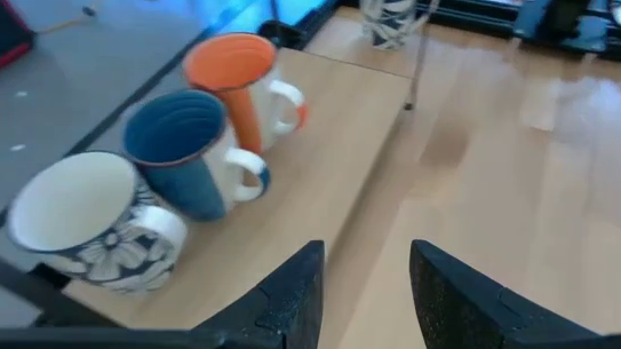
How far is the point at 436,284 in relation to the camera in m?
0.081

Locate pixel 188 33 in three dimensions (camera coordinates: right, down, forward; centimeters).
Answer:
(-71.3, -82.1, 223.4)

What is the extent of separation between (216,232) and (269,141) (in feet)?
0.360

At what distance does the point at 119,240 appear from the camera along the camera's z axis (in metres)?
0.253

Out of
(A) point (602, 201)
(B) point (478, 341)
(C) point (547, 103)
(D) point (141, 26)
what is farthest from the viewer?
(D) point (141, 26)

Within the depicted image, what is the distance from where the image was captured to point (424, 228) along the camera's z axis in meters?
0.390

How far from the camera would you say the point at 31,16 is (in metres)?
2.461

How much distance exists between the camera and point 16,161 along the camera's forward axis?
167.4cm

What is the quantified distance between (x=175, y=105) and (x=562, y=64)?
21.68 inches

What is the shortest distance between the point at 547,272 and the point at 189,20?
8.015 ft

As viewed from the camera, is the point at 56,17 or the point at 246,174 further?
the point at 56,17

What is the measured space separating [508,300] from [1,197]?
1.965m

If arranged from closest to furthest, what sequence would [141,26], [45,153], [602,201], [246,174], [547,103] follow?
[246,174]
[602,201]
[547,103]
[45,153]
[141,26]

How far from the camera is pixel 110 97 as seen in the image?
1.913 meters

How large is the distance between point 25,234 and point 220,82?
0.200 m

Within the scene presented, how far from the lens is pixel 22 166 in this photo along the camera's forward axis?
1.656 meters

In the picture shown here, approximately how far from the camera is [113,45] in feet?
7.244

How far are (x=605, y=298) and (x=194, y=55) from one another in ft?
1.484

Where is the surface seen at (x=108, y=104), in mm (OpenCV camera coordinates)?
(-992, -341, 1882)

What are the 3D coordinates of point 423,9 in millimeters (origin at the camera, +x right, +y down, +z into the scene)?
(194, -281, 630)

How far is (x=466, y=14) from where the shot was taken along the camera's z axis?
24.12 inches

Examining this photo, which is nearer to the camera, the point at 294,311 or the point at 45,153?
the point at 294,311

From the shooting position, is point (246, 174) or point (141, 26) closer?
point (246, 174)
